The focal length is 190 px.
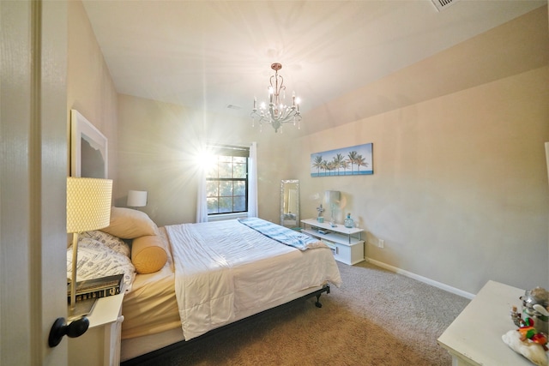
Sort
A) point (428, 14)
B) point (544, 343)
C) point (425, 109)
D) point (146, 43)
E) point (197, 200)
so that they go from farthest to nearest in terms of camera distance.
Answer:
1. point (197, 200)
2. point (425, 109)
3. point (146, 43)
4. point (428, 14)
5. point (544, 343)

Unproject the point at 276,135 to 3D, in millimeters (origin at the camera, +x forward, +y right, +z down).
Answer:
(4629, 52, -1165)

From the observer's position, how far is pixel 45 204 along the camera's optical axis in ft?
1.52

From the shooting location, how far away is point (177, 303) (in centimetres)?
136

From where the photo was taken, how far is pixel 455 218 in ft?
7.73

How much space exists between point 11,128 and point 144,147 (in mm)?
3437

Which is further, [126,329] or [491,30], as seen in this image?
[491,30]

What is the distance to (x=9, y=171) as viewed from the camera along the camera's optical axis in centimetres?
35

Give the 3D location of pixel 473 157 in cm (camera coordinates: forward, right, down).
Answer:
(222, 232, -30)

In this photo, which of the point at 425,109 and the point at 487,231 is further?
the point at 425,109

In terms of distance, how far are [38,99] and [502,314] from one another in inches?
98.2

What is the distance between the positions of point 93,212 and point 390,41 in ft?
8.92

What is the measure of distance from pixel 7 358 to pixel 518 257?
343 cm

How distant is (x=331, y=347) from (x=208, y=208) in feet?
10.3

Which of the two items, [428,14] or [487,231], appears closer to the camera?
[428,14]

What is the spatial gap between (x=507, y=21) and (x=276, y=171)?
12.4 feet

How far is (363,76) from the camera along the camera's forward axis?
97.0 inches

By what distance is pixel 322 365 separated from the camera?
4.72 ft

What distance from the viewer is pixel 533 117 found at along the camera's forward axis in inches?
73.5

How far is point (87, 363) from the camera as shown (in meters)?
0.90

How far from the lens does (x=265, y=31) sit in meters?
1.77

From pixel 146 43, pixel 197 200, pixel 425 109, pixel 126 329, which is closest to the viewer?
pixel 126 329

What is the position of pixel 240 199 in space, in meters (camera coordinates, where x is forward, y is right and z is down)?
(4.41, -0.78, 0.38)
